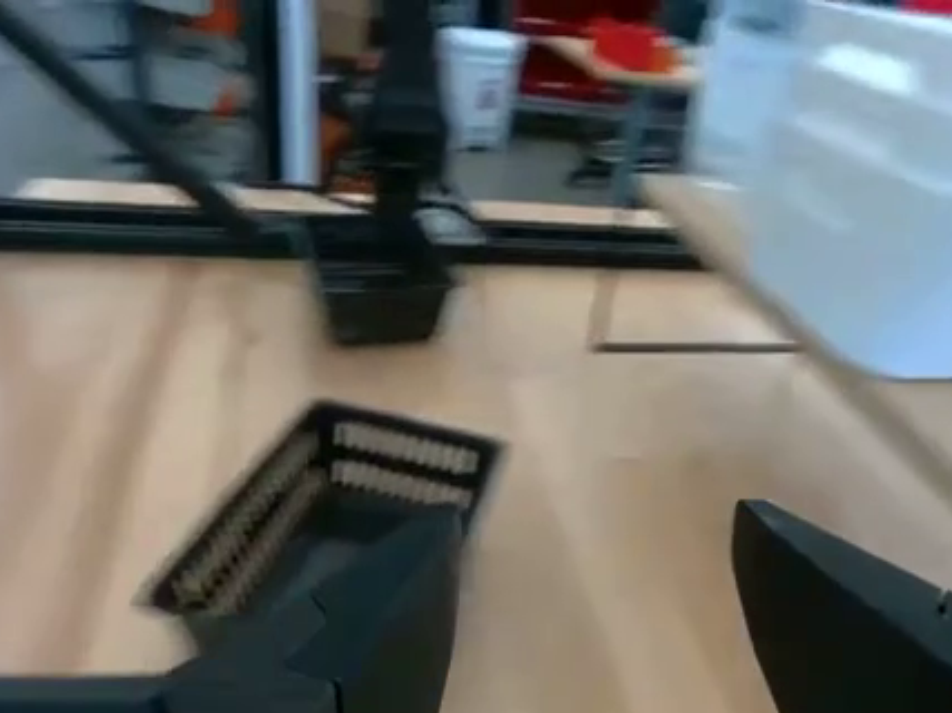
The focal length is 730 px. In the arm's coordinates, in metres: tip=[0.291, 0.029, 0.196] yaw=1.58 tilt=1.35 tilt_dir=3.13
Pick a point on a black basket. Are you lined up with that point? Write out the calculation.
Black basket: at (366, 466)
Spot straight below the gripper: below the image
Error right in the image: about -0.079 m
Error up in the image: about 0.228 m
Image right, in the arm's axes = (cos(yaw), sin(yaw)) = (cos(1.58), sin(1.58)) = (-0.009, 1.000)
Image up, in the arm's axes = (-sin(yaw), cos(yaw)) = (-1.000, -0.009)
Move = error right * image right + error up * image up = -0.079 * (-0.009, 1.000) + 0.228 * (-1.000, -0.009) = (-0.227, -0.081) m
Target = tip + move = (0.291, 0.029) + (-0.227, -0.081) = (0.064, -0.052) m
Length of the move = sqrt((-0.227)^2 + (-0.081)^2) = 0.241 m
Lined up (within 0.02 m)? 0.241 >= 0.02, so no
